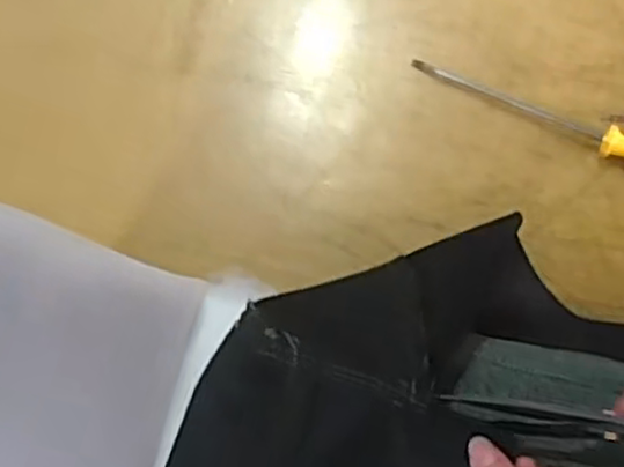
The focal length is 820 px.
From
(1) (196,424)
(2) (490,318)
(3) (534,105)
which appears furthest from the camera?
(3) (534,105)

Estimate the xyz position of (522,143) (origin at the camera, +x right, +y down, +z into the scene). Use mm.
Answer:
(202, -86, 764)

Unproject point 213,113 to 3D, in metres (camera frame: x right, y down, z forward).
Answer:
(-0.095, -0.120, 0.808)

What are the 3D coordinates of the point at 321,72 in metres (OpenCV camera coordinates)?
(0.011, -0.159, 0.789)

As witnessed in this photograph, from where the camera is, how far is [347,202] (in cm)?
76.4

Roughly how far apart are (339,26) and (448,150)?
0.558 ft

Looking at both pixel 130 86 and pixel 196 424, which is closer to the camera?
pixel 196 424

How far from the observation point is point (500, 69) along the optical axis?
2.564 ft

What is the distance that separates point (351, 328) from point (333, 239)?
0.217 metres

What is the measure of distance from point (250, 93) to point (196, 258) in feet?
0.567

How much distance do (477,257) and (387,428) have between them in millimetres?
190

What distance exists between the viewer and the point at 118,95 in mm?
845

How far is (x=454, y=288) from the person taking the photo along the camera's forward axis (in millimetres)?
623

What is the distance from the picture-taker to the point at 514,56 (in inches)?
30.88

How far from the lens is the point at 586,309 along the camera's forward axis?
28.84 inches

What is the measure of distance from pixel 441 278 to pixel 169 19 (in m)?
0.426

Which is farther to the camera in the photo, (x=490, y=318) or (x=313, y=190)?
(x=313, y=190)

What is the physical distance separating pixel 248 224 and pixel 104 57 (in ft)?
0.840

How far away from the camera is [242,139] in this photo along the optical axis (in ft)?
2.611

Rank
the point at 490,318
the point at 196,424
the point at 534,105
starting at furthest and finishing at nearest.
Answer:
the point at 534,105 → the point at 490,318 → the point at 196,424

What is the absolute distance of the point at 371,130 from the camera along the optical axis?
2.541ft

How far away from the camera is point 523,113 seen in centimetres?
76.9
